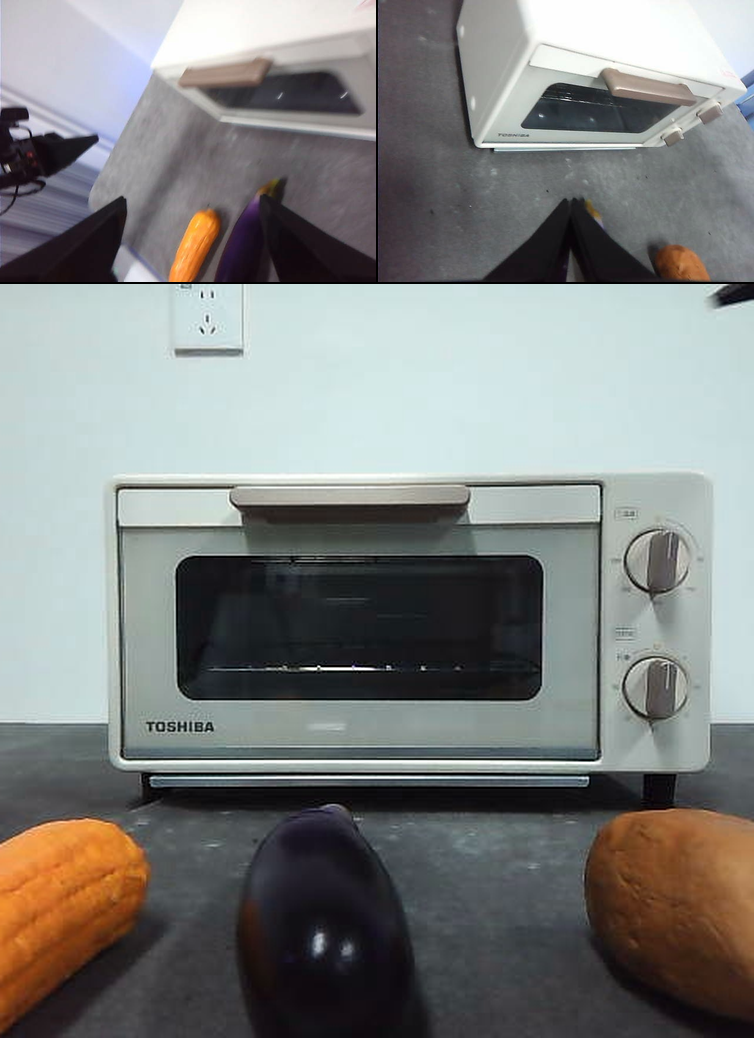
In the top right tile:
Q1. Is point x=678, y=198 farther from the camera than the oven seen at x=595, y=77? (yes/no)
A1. Yes

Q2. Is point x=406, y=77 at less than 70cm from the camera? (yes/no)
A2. Yes

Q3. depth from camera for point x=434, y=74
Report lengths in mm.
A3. 384mm

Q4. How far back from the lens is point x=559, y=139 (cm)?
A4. 38.1cm

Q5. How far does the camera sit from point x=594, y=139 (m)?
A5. 0.415m

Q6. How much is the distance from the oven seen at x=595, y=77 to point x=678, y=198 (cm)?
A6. 36.2cm

